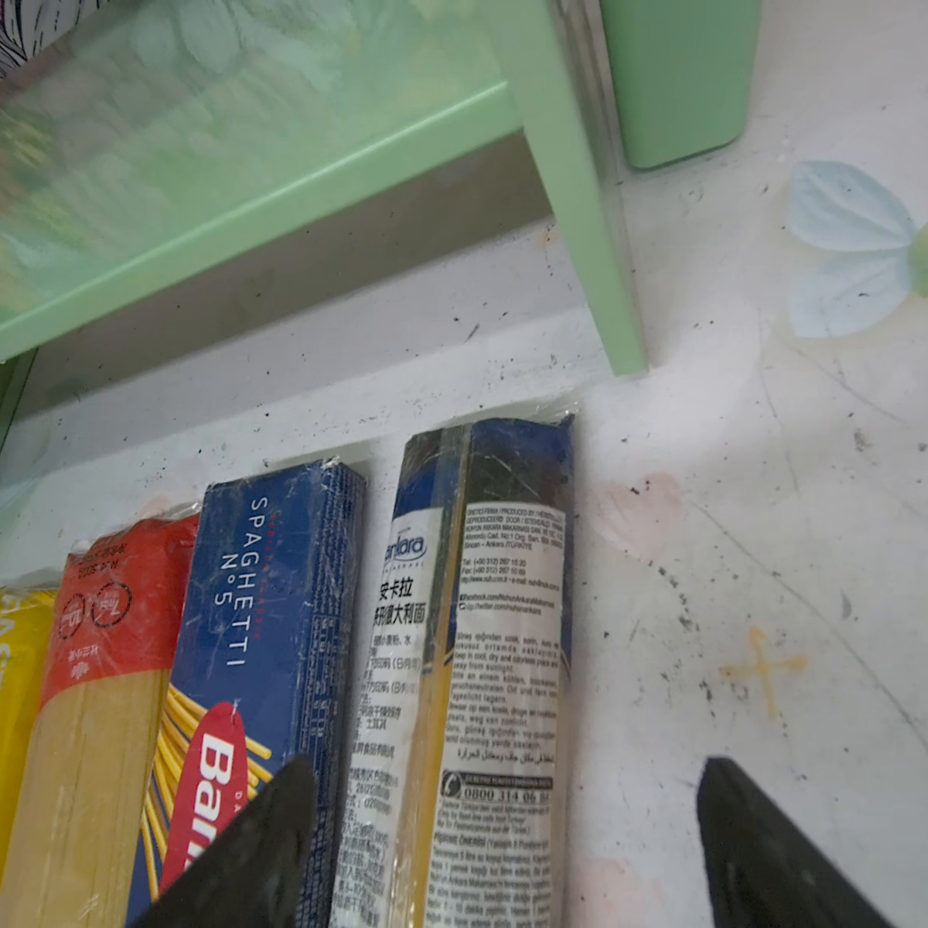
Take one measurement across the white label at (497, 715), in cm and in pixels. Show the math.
Physical size ≈ 3.5 cm
Edge pixels: (448, 714), (557, 717)
Apparent size = √((557 - 448)² + (717 - 714)²) = 109 px
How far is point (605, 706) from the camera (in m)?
0.180
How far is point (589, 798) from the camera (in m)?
0.172
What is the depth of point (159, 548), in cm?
25.8
